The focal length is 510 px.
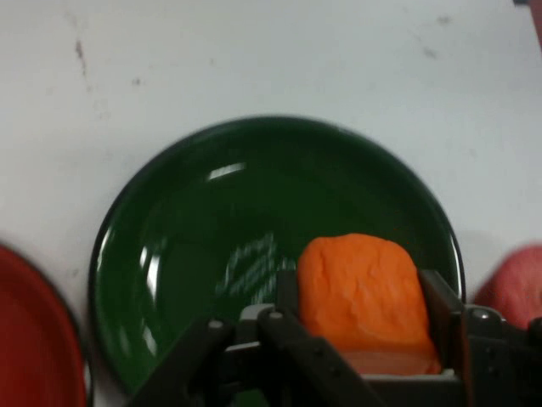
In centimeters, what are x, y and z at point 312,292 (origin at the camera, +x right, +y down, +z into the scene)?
(1.3, 2.8, 16.3)

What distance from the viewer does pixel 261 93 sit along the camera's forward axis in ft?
1.276

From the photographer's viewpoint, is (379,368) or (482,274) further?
(482,274)

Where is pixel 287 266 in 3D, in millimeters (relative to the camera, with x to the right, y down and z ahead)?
(11, 40, 325)

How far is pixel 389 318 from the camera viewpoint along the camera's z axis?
155mm

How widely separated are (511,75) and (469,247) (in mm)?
151

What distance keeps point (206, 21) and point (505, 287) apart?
0.301 meters

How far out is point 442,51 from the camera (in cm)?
40.7

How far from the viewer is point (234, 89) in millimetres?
391

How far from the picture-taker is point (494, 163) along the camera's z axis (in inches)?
14.21

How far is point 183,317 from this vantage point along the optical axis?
1.017 ft

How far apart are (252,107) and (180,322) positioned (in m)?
0.167

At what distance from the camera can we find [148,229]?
326 mm

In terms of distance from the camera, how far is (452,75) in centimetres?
39.6

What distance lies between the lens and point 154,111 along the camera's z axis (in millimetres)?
382

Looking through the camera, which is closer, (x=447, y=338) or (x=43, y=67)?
(x=447, y=338)

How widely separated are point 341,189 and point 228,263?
0.090m

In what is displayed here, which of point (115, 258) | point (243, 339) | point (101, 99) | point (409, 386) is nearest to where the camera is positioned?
point (409, 386)

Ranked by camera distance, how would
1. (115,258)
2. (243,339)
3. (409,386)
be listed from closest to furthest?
(409,386) → (243,339) → (115,258)

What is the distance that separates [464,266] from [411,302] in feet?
0.608

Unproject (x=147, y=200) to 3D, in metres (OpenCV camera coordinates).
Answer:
(-0.078, -0.002, 0.327)

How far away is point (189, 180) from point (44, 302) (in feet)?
0.370
